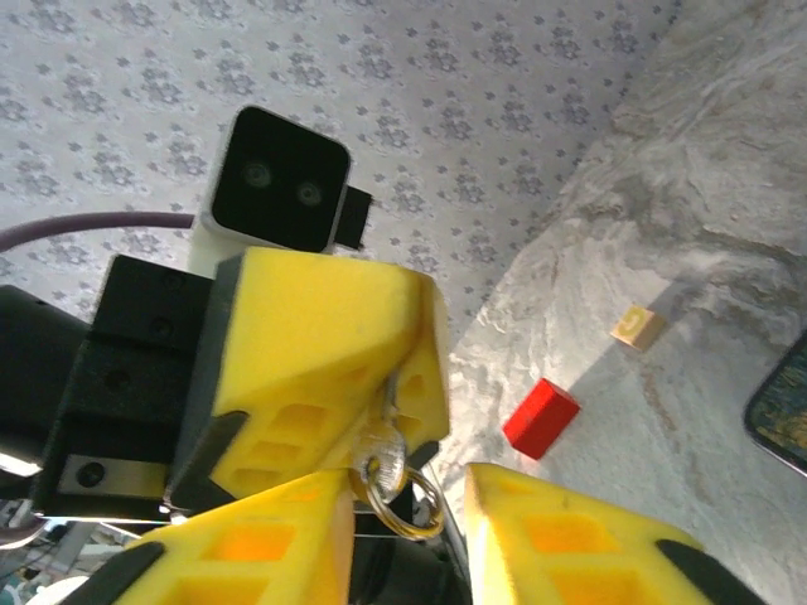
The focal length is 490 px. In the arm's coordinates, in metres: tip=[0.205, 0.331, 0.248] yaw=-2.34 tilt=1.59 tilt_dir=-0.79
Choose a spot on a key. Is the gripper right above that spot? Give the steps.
Key: at (392, 421)
Going straight down, the gripper lands at: (410, 489)
Error right in the picture ~ 0.010 m (measured in the arm's xy plane; from this camera angle, the point appears left of the landing spot)
Error up in the picture ~ 0.003 m
Picture right, in the arm's axes = (cos(yaw), sin(yaw)) = (cos(-2.34), sin(-2.34)) = (-0.696, -0.718)
Picture up, in the arm's axes = (-sin(yaw), cos(yaw)) = (0.718, -0.696)
Move = error right * picture right + error up * picture up = 0.010 * (-0.696, -0.718) + 0.003 * (0.718, -0.696) = (-0.005, -0.009) m
Target = tip + move = (0.205, 0.331) + (-0.005, -0.009) = (0.200, 0.322) m
Length of the move = sqrt((-0.005)**2 + (-0.009)**2) = 0.010 m
Lined up (within 0.02 m)? 0.010 < 0.02, so yes
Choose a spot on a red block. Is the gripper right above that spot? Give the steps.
Red block: at (542, 417)
Going straight down, the gripper lands at: (410, 489)
Error right in the picture ~ -0.079 m (measured in the arm's xy plane; from this camera angle, the point appears right of the landing spot)
Error up in the picture ~ 0.261 m
Picture right, in the arm's axes = (cos(yaw), sin(yaw)) = (cos(-2.34), sin(-2.34)) = (-0.696, -0.718)
Picture up, in the arm's axes = (-sin(yaw), cos(yaw)) = (0.718, -0.696)
Move = error right * picture right + error up * picture up = -0.079 * (-0.696, -0.718) + 0.261 * (0.718, -0.696) = (0.242, -0.125) m
Target = tip + move = (0.205, 0.331) + (0.242, -0.125) = (0.447, 0.206) m
Length of the move = sqrt(0.242**2 + (-0.125)**2) = 0.272 m
Lined up (within 0.02 m)? 0.272 >= 0.02, so no
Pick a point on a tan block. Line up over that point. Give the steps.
Tan block: at (638, 328)
Going straight down, the gripper lands at: (410, 489)
Error right in the picture ~ 0.025 m
Error up in the picture ~ 0.266 m
Picture right, in the arm's axes = (cos(yaw), sin(yaw)) = (cos(-2.34), sin(-2.34)) = (-0.696, -0.718)
Picture up, in the arm's axes = (-sin(yaw), cos(yaw)) = (0.718, -0.696)
Move = error right * picture right + error up * picture up = 0.025 * (-0.696, -0.718) + 0.266 * (0.718, -0.696) = (0.174, -0.203) m
Target = tip + move = (0.205, 0.331) + (0.174, -0.203) = (0.379, 0.128) m
Length of the move = sqrt(0.174**2 + (-0.203)**2) = 0.267 m
Already lined up (within 0.02 m)? 0.267 >= 0.02, so no
